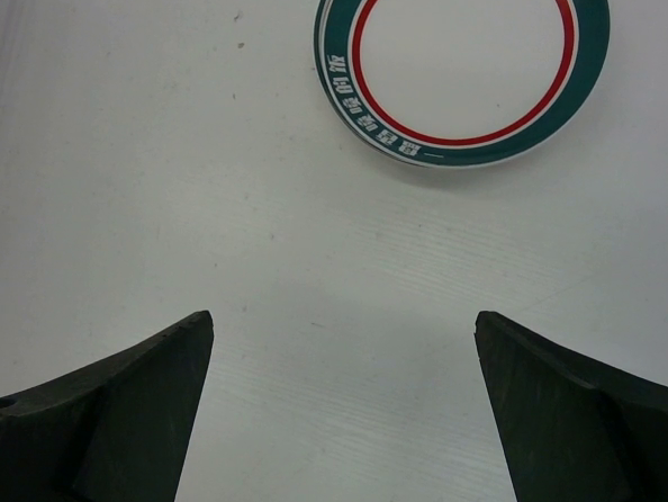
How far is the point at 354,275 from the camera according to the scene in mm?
355

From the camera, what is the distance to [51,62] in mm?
424

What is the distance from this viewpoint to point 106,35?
0.418m

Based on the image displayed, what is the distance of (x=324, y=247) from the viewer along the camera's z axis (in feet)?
1.187

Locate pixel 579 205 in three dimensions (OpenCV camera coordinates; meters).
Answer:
(0.188, -0.035, 0.331)

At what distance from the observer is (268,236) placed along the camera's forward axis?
1.216 feet

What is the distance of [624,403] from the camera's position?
0.227ft

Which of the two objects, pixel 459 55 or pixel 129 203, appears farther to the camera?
pixel 129 203

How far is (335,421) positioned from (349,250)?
5.33 inches

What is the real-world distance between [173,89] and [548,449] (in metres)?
0.406

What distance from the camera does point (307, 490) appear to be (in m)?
0.345

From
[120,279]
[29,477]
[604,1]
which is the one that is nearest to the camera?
[29,477]

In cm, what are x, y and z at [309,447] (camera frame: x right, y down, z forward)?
(-1.9, 15.5, 34.8)

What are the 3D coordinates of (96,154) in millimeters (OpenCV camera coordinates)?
(-216, -87, 407)

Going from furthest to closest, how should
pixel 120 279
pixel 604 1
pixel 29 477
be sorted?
pixel 120 279, pixel 604 1, pixel 29 477

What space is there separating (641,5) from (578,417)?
0.391 meters

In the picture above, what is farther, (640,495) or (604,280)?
(604,280)

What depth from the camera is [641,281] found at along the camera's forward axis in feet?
1.043

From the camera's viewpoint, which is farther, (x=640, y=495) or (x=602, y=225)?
(x=602, y=225)

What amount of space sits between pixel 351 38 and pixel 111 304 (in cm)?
30.0

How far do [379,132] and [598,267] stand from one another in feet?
0.634

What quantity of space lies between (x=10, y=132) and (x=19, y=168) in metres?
0.037

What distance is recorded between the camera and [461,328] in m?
0.337
